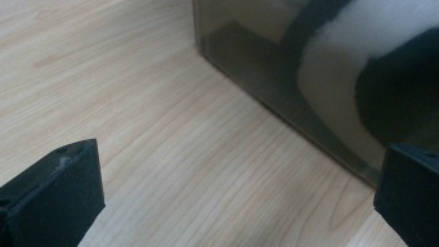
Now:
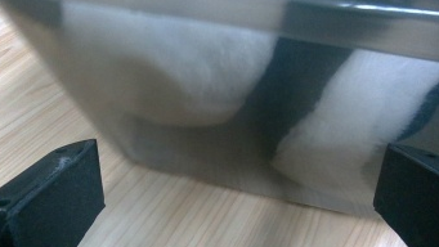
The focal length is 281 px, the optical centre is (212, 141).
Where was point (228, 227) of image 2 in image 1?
hidden
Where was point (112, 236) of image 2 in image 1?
[228, 104]
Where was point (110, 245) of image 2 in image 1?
[226, 109]
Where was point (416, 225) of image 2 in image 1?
on the gripper
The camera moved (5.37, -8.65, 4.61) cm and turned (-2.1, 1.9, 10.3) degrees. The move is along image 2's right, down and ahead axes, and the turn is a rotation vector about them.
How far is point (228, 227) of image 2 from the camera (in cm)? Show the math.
In image 1: hidden, so can't triangulate
Estimated depth ≈ 15.6 cm
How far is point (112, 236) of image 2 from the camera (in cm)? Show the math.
In image 1: (228, 104)
Lens distortion: small
Without the rotation = (228, 104) rotated by (2.1, -1.9, -10.3) degrees = (211, 92)
Disparity in y = 92 − 236 = -144 px
Pixels from centre = 92 − 141 = -49 px
Depth = (focal length × move down − pixels from centre × move ahead) / disparity = (281 × (-8.65) − (-49) × 4.61) / (-144) = (-2430.65 − (-225.89)) / (-144) = -2204.76 / (-144) = 15.3 cm
